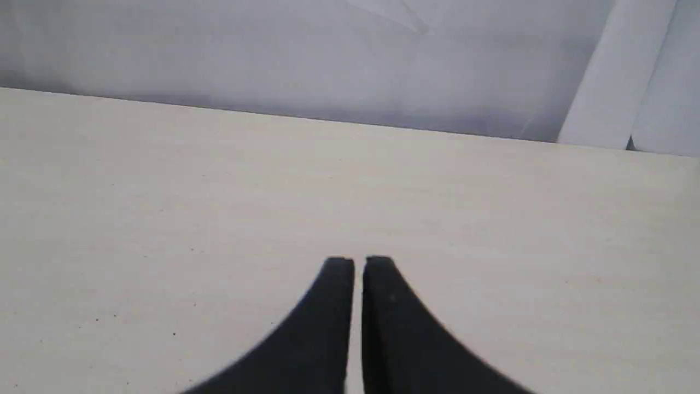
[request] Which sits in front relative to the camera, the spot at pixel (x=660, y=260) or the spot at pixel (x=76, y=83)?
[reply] the spot at pixel (x=660, y=260)
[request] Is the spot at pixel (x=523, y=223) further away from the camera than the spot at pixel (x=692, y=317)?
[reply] yes
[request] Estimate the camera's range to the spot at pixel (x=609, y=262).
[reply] 45.8 cm
